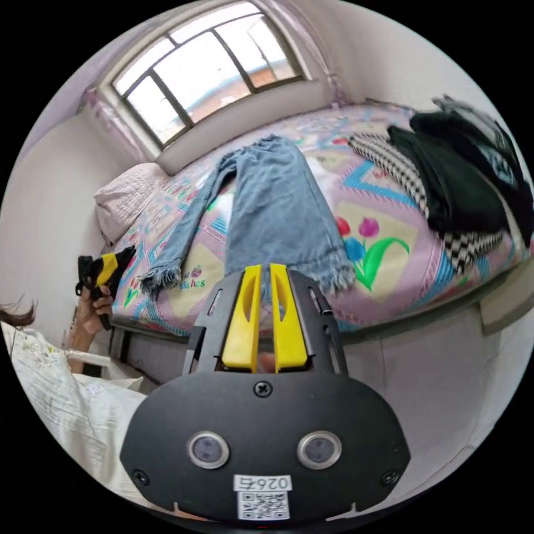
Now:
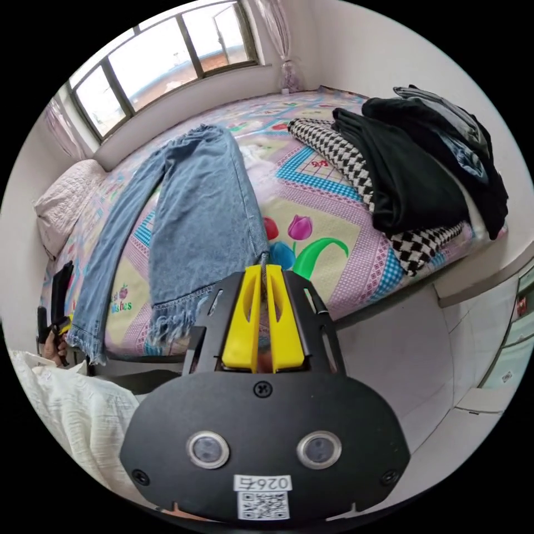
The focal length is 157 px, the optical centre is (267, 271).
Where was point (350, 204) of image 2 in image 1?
[408, 210]
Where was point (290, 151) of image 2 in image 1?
[353, 164]
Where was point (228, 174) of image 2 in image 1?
[299, 181]
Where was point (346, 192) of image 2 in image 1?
[405, 200]
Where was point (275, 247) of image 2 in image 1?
[348, 242]
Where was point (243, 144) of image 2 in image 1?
[309, 156]
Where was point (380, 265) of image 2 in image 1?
[435, 263]
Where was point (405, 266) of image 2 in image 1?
[455, 265]
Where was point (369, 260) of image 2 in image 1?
[426, 257]
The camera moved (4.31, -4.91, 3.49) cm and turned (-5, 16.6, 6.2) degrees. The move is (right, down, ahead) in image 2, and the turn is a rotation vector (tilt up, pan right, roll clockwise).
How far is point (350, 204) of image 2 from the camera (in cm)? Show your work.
In image 1: (408, 210)
Lens distortion: too large to triangulate
Depth ≈ 24.7 cm
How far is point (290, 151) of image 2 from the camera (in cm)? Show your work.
In image 1: (353, 164)
Lens distortion: too large to triangulate
Depth ≈ 34.0 cm
